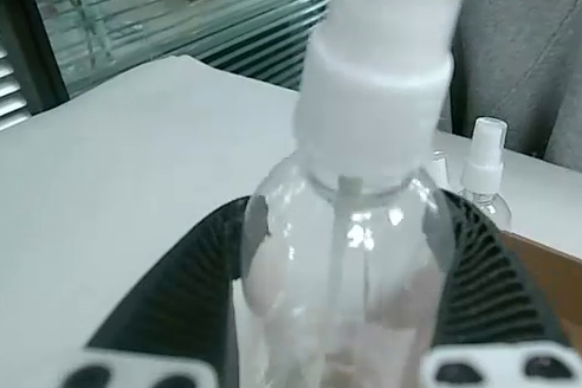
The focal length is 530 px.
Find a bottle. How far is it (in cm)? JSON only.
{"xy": [482, 175], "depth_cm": 31.2}
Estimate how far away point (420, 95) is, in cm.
8.9
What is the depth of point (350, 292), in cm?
10.4
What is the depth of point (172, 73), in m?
0.74
